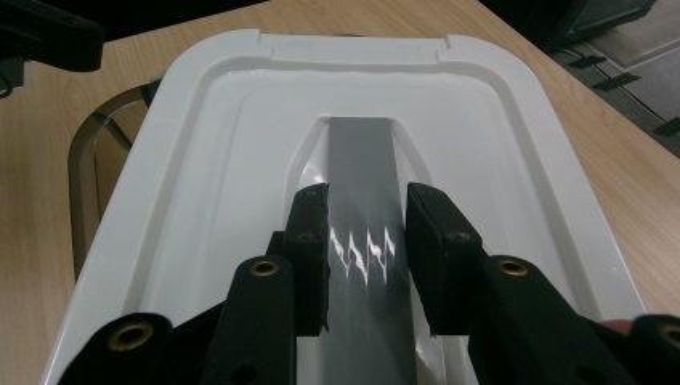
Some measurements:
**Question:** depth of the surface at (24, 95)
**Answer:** 0.330 meters

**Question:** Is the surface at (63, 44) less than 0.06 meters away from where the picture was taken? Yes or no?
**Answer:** no

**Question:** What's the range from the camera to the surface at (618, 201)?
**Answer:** 0.293 meters

